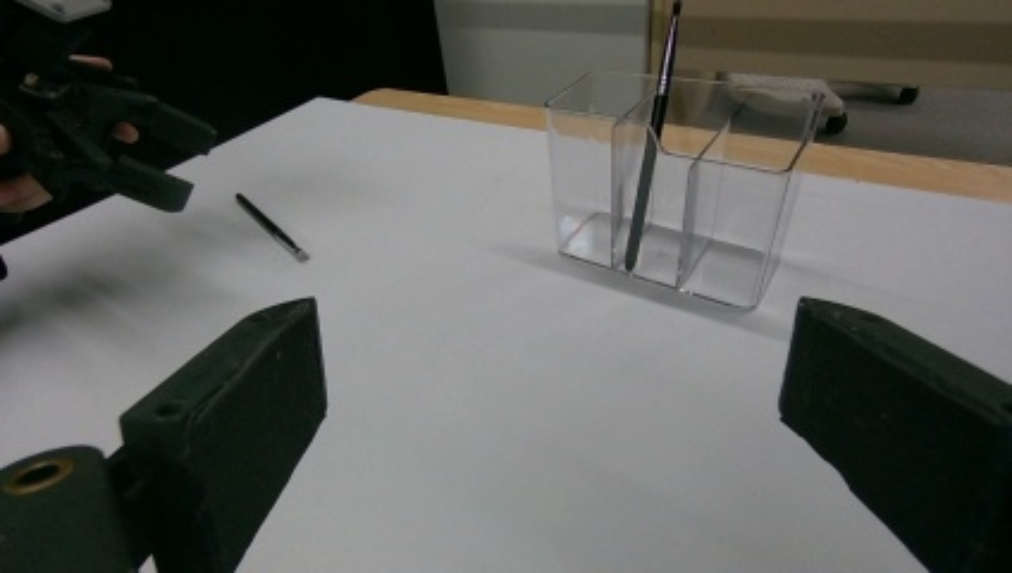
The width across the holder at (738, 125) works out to 126 millimeters.
